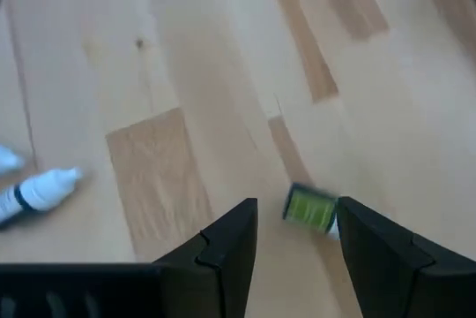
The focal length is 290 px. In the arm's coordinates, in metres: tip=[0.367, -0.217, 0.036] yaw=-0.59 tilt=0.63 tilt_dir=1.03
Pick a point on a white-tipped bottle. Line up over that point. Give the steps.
White-tipped bottle: pixel (27, 199)
Spot straight below the gripper: (297, 218)
Offset right in the picture ≈ -0.134 m
Offset up in the picture ≈ 0.010 m
Picture right, in the arm's axes = (cos(yaw), sin(yaw)) = (cos(-0.59), sin(-0.59)) = (0.831, -0.556)
Picture up, in the arm's axes = (-sin(yaw), cos(yaw)) = (0.556, 0.831)
Move = offset right * picture right + offset up * picture up = -0.134 * (0.831, -0.556) + 0.010 * (0.556, 0.831) = (-0.106, 0.083) m
Goal = tip + move = (0.367, -0.217) + (-0.106, 0.083) = (0.261, -0.134) m
Distance to move = sqrt((-0.106)^2 + 0.083^2) = 0.135 m
Lined up before the move (within 0.02 m)? 0.135 >= 0.02, so no
